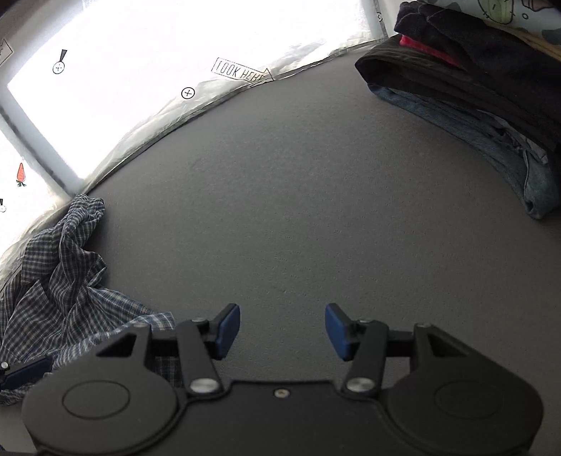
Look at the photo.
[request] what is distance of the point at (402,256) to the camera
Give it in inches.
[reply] Approximately 8.1 inches
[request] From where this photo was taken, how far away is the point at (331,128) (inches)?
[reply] Approximately 13.6 inches
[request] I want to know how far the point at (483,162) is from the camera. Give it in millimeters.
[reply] Approximately 234 millimeters
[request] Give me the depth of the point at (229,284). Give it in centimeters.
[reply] Approximately 24.1 centimeters
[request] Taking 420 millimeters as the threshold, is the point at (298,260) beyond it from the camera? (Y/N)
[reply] N
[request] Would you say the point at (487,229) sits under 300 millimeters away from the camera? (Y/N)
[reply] Y
